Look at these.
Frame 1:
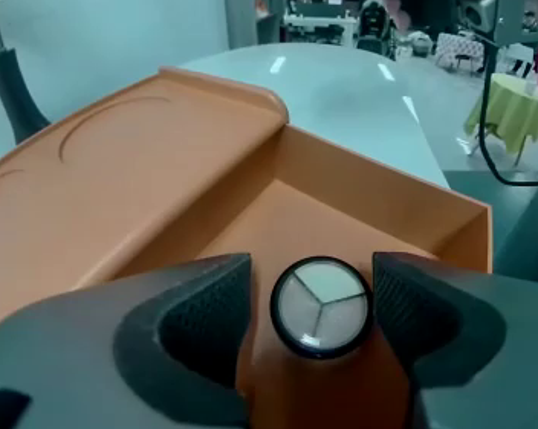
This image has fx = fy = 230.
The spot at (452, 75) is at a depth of 7.7 feet.
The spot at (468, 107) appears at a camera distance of 6.0 feet.
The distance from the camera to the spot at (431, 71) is 8.1 feet.
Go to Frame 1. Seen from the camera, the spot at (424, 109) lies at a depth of 6.1 feet.
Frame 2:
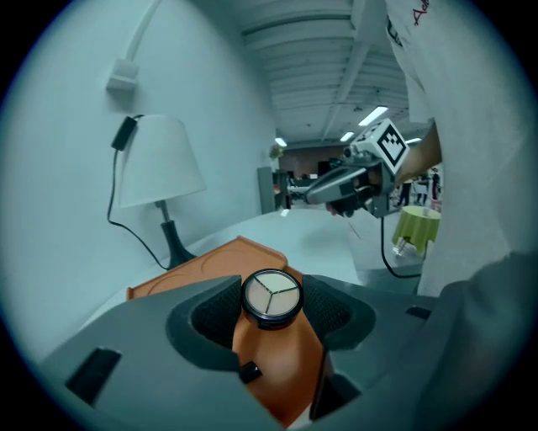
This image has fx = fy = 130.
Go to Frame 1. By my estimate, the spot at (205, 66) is 1.3 feet from the camera.
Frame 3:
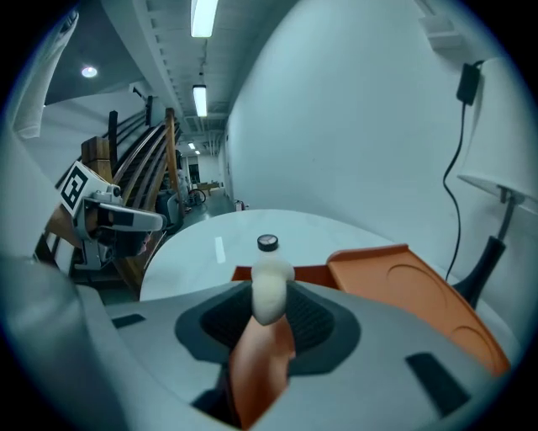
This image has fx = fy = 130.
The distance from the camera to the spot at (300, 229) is 1.2 feet.
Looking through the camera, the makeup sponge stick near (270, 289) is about 0.3 feet away.
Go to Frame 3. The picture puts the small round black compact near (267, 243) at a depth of 0.9 feet.
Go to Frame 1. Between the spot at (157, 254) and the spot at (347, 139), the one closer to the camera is the spot at (157, 254).
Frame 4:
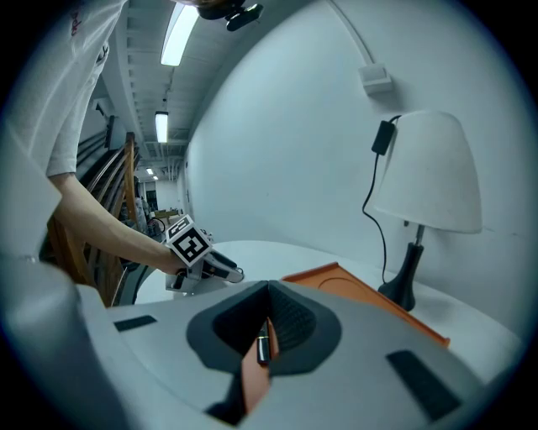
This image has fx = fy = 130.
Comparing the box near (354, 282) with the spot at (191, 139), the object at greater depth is the spot at (191, 139).
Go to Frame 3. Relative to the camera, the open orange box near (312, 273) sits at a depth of 0.5 feet.
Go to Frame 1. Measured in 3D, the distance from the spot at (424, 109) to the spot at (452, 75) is 5.3 feet.
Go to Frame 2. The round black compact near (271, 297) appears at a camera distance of 0.3 feet.
